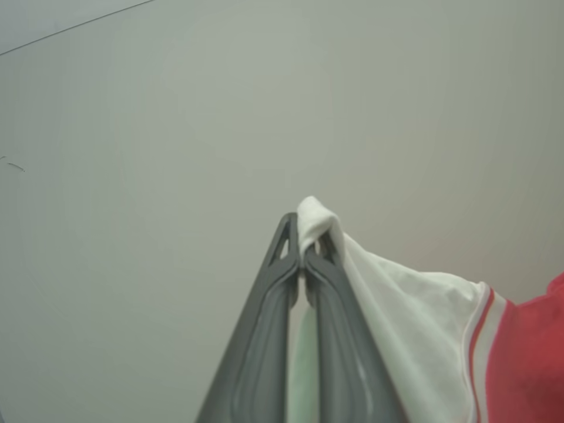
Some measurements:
(1) how about the spot at (63,61), is it farther than 7 inches from the camera
Solution: Yes.
(2) nearer the camera? the pale wall located at (149,147) or the spot at (171,406)
Solution: The spot at (171,406).
(3) What is the direct line distance between the pale wall located at (149,147) and the spot at (171,406)? Report lengths in inches.
Solution: Approximately 13 inches.
(4) Determine whether the spot at (373,133) is positioned at a distance of less than 26 inches from the camera.
Solution: Yes.
(5) What is the Euclidean distance between the spot at (226,191) and the spot at (76,348)? Report lengths in inches.
Solution: Approximately 10 inches.
(6) Estimate depth: the spot at (145,60). Report lengths in inches.
Solution: Approximately 17 inches.
